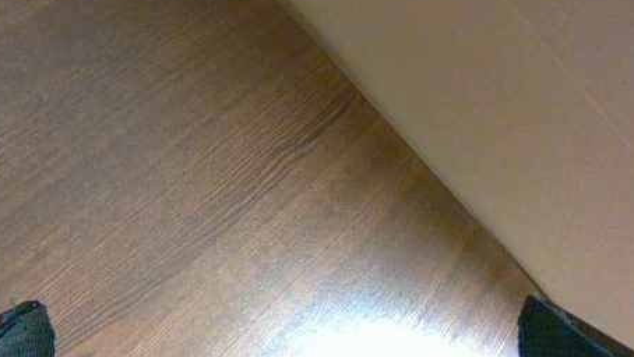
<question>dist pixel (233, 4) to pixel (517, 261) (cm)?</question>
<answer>around 43.8 cm</answer>
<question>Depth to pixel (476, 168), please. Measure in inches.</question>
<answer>around 19.8 in</answer>
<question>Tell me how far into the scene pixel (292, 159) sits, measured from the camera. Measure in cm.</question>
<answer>around 47.4 cm</answer>
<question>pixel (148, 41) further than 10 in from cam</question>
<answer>yep</answer>
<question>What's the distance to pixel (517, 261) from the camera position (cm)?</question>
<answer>around 55.0 cm</answer>
